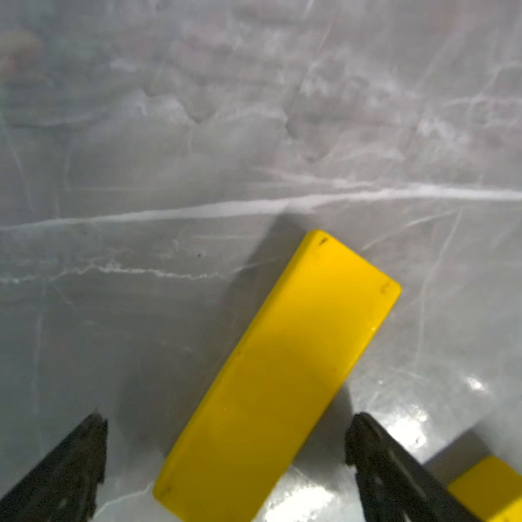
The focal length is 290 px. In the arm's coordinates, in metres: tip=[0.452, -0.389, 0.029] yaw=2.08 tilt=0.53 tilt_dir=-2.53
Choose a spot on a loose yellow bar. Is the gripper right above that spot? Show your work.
Loose yellow bar: at (282, 375)
Spot straight below the gripper: (234, 427)
Gap right in the picture ≈ 0.015 m
Gap up in the picture ≈ 0.019 m
Picture right, in the arm's axes = (cos(yaw), sin(yaw)) = (cos(2.08), sin(2.08)) = (-0.487, 0.873)
Picture up, in the arm's axes = (-sin(yaw), cos(yaw)) = (-0.873, -0.487)
Move = gap right · picture right + gap up · picture up = 0.015 · (-0.487, 0.873) + 0.019 · (-0.873, -0.487) = (-0.024, 0.004) m
Target = tip + move = (0.452, -0.389) + (-0.024, 0.004) = (0.428, -0.385) m
Distance to move = √((-0.024)² + 0.004²) = 0.024 m
Lined up (within 0.02 m)? 0.024 ≥ 0.02, so no
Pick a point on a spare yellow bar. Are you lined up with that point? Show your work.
Spare yellow bar: at (499, 490)
Spot straight below the gripper: (234, 427)
Gap right in the picture ≈ 0.080 m
Gap up in the picture ≈ -0.014 m
Picture right, in the arm's axes = (cos(yaw), sin(yaw)) = (cos(2.08), sin(2.08)) = (-0.487, 0.873)
Picture up, in the arm's axes = (-sin(yaw), cos(yaw)) = (-0.873, -0.487)
Move = gap right · picture right + gap up · picture up = 0.080 · (-0.487, 0.873) + (-0.014) · (-0.873, -0.487) = (-0.027, 0.077) m
Target = tip + move = (0.452, -0.389) + (-0.027, 0.077) = (0.425, -0.312) m
Distance to move = √((-0.027)² + 0.077²) = 0.082 m
Lined up (within 0.02 m)? 0.082 ≥ 0.02, so no
